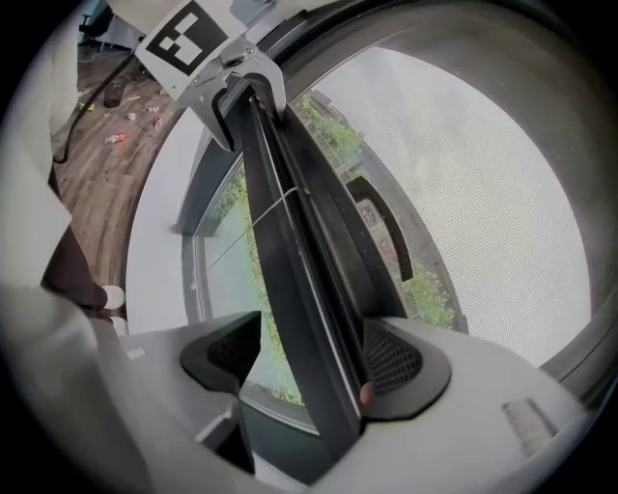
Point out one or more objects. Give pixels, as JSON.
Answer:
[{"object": "bar", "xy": [310, 310]}]

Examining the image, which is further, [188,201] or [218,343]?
[188,201]

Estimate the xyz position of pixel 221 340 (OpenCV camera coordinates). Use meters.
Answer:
(-0.038, 0.041, 0.048)

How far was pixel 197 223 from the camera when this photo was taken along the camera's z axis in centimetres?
70.8

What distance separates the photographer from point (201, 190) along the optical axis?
0.54m

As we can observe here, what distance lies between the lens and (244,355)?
0.07m

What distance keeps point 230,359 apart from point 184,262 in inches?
38.06

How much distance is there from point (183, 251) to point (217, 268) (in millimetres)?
298

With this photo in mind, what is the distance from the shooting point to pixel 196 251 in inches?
30.23

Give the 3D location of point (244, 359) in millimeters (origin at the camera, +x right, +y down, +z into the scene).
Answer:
(-37, 66, 64)

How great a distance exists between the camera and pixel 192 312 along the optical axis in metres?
0.63

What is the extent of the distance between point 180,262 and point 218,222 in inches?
13.58

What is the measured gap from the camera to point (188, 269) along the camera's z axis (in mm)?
708

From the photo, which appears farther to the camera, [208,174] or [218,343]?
[208,174]

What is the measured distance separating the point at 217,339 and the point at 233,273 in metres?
0.65

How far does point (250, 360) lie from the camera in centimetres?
7.0

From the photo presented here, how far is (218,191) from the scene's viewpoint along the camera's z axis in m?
0.58

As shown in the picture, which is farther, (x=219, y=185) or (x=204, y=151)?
(x=219, y=185)
